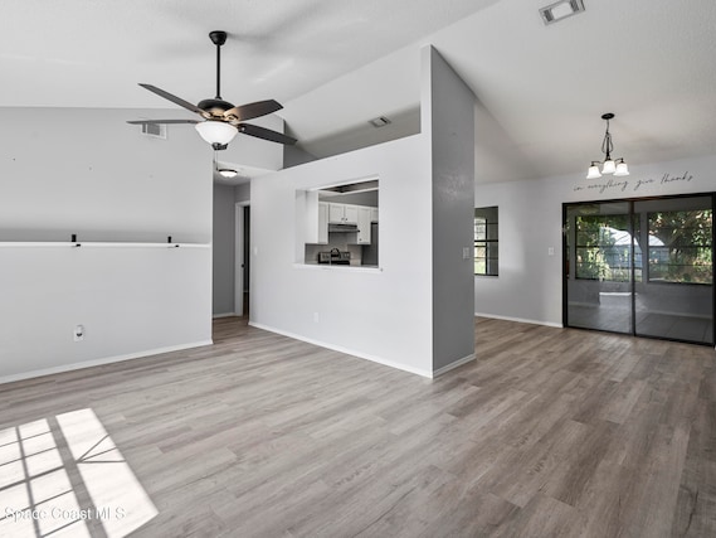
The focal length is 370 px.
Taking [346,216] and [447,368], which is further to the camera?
[346,216]

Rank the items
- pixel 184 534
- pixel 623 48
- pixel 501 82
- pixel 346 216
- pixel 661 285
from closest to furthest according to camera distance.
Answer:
pixel 184 534
pixel 623 48
pixel 501 82
pixel 661 285
pixel 346 216

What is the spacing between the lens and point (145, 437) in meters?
2.51

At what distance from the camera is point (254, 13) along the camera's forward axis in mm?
2712

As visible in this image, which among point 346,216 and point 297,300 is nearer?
point 297,300

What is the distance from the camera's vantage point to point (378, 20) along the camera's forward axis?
3.17 m

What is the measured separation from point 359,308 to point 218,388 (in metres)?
1.80

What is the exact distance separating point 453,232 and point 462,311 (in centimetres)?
91

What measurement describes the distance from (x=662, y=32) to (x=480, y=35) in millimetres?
1427

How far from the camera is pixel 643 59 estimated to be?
3.29 meters

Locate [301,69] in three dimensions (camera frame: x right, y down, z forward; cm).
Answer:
(-61, -215, 394)

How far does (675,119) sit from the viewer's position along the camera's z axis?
409 centimetres

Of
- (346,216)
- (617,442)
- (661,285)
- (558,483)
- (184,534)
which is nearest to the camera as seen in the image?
(184,534)

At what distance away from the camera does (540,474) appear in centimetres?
212

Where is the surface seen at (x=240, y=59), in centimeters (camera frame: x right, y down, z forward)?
(-110, -196, 343)

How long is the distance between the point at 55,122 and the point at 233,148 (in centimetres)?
199

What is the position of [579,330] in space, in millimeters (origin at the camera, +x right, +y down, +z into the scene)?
(3557, 992, 5869)

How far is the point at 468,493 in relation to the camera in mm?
1954

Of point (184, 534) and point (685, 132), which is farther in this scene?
point (685, 132)

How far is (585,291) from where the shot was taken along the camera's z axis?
5.97 meters

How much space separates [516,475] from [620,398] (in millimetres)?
1774

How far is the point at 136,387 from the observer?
3.42 m

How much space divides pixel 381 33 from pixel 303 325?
12.0 feet
